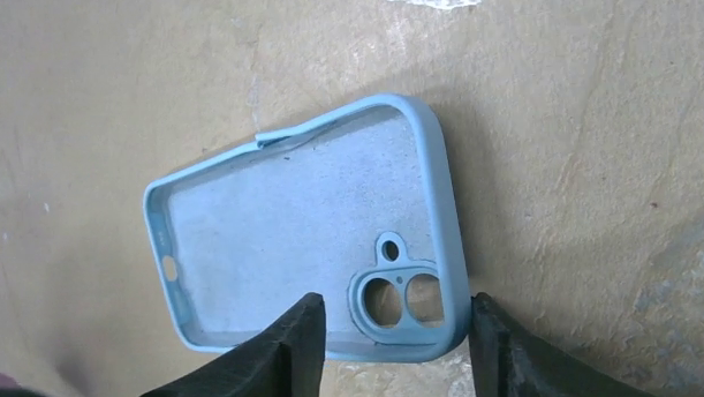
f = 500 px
The off-center distance of the blue case seen at (274, 233) from the gripper centerline is 4.7 centimeters left.
